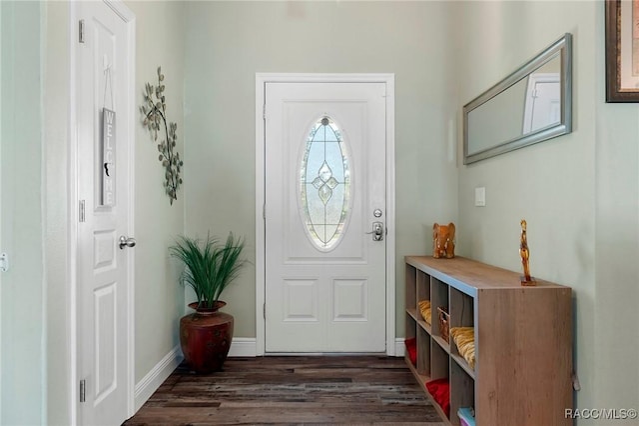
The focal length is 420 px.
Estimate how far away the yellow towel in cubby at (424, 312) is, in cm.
274.7
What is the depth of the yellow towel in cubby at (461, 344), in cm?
199.8
